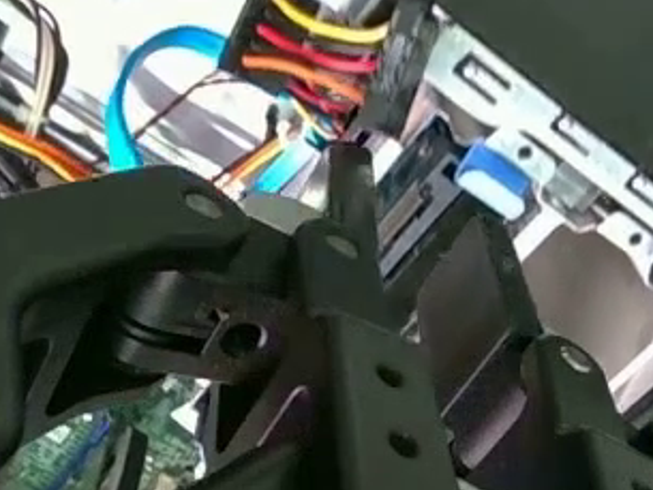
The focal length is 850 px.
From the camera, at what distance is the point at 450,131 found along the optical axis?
0.202 meters

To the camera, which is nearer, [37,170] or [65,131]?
[37,170]

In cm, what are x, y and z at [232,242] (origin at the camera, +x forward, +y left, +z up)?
(10.9, 1.2, 0.0)

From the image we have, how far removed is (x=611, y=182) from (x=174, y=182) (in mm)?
106

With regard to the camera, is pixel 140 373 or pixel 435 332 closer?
pixel 140 373

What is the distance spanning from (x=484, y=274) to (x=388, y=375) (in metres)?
0.053

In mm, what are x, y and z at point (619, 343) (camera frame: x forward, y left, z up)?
(240, -84, -28)

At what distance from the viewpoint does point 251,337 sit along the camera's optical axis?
112mm

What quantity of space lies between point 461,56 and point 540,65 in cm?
1.5

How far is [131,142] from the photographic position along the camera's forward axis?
17.5 centimetres

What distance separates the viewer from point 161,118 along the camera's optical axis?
0.353 meters

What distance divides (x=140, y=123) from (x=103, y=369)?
10.30 inches

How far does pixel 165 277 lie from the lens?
10.4 centimetres

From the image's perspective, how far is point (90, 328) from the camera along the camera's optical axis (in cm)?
10.1

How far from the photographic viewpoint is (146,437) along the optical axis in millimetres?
383

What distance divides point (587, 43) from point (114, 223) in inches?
4.13

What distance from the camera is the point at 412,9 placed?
15.3cm

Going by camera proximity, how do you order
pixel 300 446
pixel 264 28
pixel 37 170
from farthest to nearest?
pixel 37 170
pixel 264 28
pixel 300 446

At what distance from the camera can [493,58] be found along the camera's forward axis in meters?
0.168

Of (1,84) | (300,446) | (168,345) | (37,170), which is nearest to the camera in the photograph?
(300,446)

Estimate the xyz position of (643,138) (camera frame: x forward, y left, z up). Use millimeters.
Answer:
(171, -64, 22)

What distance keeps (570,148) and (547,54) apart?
2.3 cm

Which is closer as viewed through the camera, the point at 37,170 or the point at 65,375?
the point at 65,375
